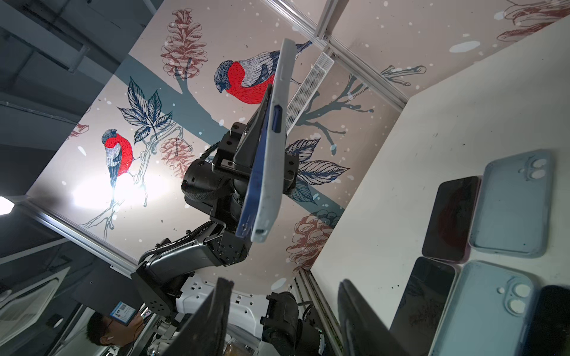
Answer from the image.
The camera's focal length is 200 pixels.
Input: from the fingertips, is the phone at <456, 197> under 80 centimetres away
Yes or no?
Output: yes
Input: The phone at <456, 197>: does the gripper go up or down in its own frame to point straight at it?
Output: down
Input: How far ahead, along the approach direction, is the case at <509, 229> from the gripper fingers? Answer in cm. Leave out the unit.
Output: 14.6
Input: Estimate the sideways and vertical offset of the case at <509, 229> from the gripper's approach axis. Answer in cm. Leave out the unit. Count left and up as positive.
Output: (-30.7, -9.5)
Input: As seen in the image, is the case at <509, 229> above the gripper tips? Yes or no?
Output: yes
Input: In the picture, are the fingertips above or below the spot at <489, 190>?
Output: below
